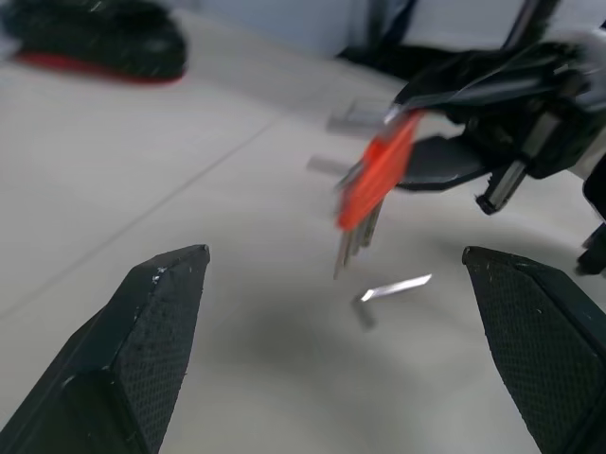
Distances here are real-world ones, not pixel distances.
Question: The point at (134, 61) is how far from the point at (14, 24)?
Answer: 0.141 m

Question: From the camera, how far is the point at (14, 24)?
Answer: 0.437 m

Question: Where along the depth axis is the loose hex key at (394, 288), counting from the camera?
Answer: 0.267 m

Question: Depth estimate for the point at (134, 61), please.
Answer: 0.455 m

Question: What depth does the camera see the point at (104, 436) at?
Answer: 0.058 m

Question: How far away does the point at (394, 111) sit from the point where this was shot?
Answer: 0.119 m

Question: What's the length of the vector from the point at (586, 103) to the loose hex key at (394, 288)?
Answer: 0.163 m

